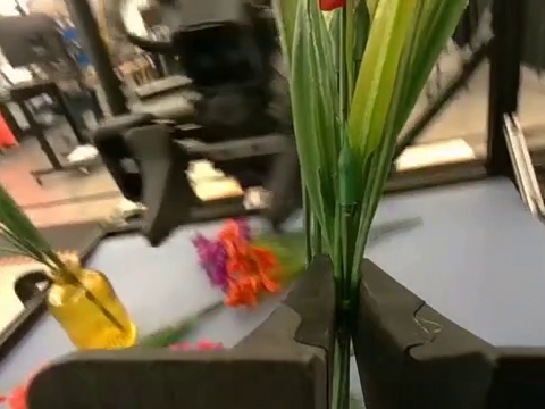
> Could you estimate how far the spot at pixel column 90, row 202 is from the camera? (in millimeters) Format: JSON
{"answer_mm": 3306}
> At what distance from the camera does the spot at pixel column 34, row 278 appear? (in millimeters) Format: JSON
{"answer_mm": 612}
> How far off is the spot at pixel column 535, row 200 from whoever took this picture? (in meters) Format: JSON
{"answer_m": 0.490}
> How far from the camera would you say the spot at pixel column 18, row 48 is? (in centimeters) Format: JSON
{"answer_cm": 359.0}
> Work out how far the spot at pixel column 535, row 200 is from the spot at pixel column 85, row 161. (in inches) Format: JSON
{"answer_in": 168.7}
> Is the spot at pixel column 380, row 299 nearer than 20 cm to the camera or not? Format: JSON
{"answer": true}
